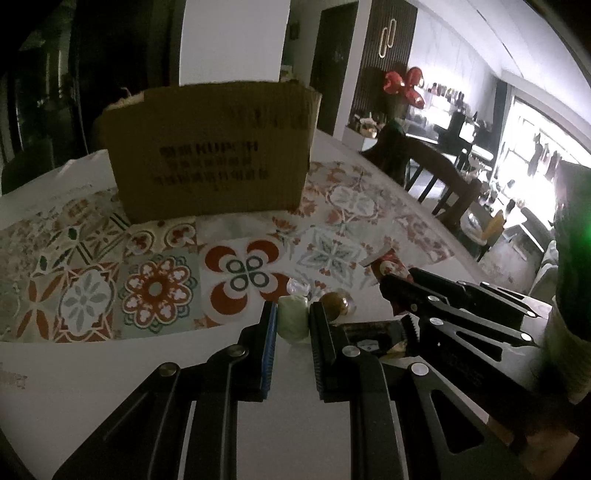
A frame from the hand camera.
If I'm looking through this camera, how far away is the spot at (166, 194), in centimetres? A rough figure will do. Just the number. 22
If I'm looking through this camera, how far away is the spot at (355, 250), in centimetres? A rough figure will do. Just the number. 25
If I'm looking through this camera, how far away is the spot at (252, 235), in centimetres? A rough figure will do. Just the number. 25
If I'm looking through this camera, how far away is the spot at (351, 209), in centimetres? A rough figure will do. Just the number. 31
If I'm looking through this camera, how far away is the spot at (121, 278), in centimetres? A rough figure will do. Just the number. 18
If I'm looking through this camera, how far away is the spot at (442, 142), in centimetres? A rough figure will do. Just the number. 270
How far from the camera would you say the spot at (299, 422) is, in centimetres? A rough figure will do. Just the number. 12
